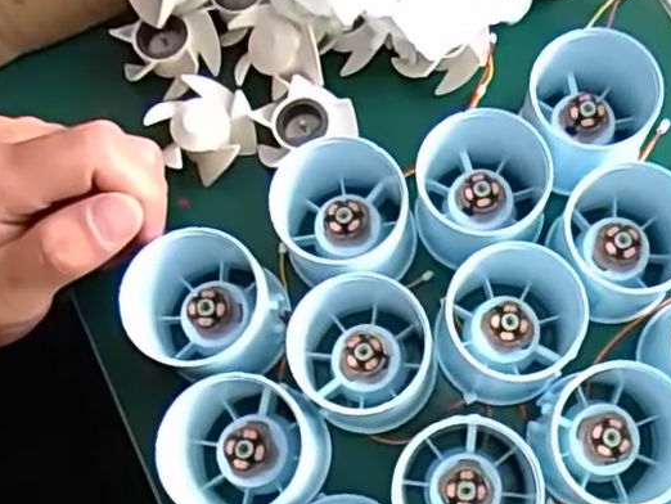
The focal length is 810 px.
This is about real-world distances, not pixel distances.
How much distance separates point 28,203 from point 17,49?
124mm

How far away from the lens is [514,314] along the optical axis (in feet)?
0.986

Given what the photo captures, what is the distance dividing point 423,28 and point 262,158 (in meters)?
0.092

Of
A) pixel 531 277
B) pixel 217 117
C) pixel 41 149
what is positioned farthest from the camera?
pixel 217 117

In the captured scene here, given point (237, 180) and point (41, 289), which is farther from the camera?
point (237, 180)

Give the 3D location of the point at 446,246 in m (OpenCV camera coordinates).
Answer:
(0.048, -0.002, 0.344)

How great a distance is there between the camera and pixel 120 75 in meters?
0.388

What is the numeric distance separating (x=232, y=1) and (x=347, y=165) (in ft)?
0.355

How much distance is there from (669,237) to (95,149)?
227mm

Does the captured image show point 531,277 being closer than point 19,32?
Yes

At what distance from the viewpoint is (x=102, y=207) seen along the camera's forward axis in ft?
0.965

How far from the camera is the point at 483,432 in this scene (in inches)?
12.60

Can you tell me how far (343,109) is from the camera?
14.00 inches

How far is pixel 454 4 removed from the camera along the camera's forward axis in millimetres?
342

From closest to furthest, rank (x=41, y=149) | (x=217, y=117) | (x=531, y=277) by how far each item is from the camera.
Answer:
(x=41, y=149)
(x=531, y=277)
(x=217, y=117)

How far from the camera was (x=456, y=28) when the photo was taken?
33.7 cm

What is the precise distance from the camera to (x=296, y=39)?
0.353m

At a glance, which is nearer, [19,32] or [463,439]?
[463,439]

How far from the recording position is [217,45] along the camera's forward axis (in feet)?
1.254

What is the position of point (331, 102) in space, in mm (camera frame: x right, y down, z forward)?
(-1, -65, 356)

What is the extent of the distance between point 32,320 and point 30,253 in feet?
0.112

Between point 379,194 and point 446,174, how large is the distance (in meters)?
0.031

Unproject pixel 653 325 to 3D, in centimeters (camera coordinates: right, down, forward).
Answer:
(13.3, 3.1, 32.4)
